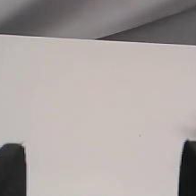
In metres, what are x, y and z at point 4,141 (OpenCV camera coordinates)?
(-0.092, 0.043, 0.441)

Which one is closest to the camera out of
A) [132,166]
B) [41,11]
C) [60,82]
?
[132,166]

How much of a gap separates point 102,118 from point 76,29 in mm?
384

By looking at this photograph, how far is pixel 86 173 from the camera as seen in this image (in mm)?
408

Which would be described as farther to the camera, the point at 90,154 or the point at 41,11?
the point at 41,11

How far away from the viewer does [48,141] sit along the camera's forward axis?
444 millimetres

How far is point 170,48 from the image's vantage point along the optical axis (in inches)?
25.12

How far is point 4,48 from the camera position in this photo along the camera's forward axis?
614mm

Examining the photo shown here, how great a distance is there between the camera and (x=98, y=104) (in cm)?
50.5

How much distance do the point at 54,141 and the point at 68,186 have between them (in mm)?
64

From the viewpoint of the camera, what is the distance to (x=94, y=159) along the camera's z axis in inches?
16.70

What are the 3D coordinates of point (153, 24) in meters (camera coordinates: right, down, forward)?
(0.107, -0.142, 0.842)

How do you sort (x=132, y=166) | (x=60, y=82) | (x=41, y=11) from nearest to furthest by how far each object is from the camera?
1. (x=132, y=166)
2. (x=60, y=82)
3. (x=41, y=11)

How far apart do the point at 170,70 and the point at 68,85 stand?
0.141m

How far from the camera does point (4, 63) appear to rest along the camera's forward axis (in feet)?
1.891

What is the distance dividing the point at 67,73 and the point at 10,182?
1.522 ft

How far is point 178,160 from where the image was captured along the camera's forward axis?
1.407 feet

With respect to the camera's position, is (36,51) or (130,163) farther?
(36,51)

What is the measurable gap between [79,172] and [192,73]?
243 millimetres

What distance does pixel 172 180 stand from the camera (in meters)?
0.406

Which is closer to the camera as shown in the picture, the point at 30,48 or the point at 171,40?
the point at 30,48

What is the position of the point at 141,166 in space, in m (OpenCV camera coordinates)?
(0.041, 0.064, 0.420)

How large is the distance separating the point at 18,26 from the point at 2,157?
0.721 metres
